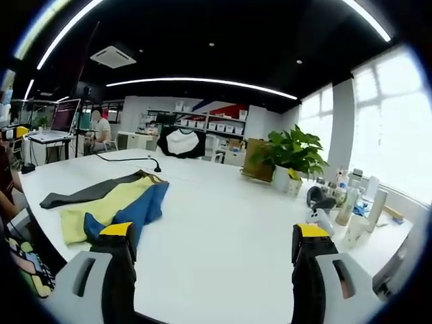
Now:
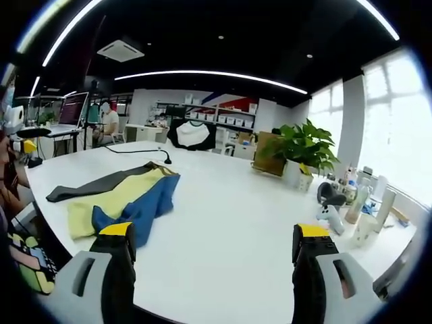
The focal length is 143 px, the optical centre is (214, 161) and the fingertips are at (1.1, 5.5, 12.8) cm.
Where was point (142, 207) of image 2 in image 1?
[132, 215]
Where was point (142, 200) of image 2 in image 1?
[131, 207]
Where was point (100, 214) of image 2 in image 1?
[91, 221]
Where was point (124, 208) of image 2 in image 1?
[114, 215]
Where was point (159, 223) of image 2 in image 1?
[149, 230]
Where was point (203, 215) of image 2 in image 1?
[192, 222]
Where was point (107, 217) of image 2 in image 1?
[98, 224]
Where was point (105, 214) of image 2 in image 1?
[97, 221]
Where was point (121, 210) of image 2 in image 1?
[112, 218]
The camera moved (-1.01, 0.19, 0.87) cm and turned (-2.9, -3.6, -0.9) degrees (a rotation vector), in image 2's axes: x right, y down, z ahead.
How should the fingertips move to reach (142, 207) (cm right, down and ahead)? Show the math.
In image 1: (132, 215)
Lens distortion: too large to triangulate
Estimated depth ≈ 26.5 cm
Right of the camera ≈ -15.3 cm
Down from the camera ≈ 9.8 cm
Offset = (right, down, depth) − fingertips = (-15.3, 9.8, 26.5) − (1.1, 5.5, 12.8) = (-16.4, 4.3, 13.7) cm
Between the fingers? no
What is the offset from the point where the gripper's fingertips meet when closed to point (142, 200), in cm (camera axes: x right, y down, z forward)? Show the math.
In image 1: (131, 207)
Lens distortion: too large to triangulate
Estimated depth ≈ 29.2 cm
Right of the camera ≈ -16.8 cm
Down from the camera ≈ 8.9 cm
Offset = (right, down, depth) − fingertips = (-16.8, 8.9, 29.2) − (1.1, 5.5, 12.8) = (-17.9, 3.4, 16.4) cm
Between the fingers? no
